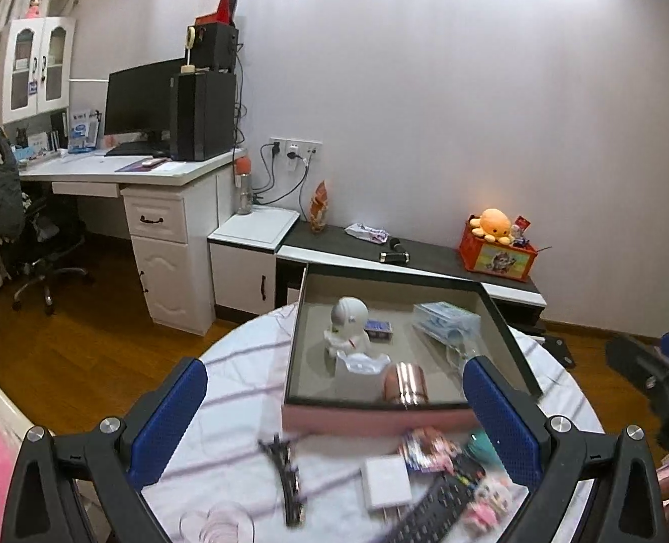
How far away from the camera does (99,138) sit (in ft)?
4.53

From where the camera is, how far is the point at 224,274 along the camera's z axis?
1283 millimetres

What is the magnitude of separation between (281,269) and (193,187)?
1.566 feet

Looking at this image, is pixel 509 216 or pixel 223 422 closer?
pixel 223 422

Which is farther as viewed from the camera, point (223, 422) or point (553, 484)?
point (223, 422)

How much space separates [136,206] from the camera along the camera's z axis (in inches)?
38.62

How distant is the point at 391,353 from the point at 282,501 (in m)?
0.23

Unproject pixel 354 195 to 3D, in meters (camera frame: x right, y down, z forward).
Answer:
(0.095, -0.356, 1.419)

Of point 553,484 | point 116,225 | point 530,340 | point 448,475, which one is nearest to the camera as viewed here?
point 553,484

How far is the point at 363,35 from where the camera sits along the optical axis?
104.4 centimetres

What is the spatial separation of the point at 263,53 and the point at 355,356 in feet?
4.55

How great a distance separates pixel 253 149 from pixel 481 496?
4.928ft

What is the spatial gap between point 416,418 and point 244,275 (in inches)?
43.48

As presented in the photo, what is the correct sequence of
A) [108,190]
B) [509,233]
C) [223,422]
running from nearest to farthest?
[223,422] < [108,190] < [509,233]

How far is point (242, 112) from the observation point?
128.1cm

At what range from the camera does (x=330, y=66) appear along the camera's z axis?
3.717 feet

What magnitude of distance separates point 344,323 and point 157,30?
1.79 m

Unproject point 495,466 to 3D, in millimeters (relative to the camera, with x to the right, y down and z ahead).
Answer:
(171, 208, 249)

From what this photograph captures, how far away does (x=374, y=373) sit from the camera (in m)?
0.29

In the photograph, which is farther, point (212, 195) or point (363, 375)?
point (212, 195)

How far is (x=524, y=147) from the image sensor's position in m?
1.17

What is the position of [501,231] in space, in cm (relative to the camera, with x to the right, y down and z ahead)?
(71.2, -17.1, 117.6)

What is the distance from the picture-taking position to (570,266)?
140.4 centimetres
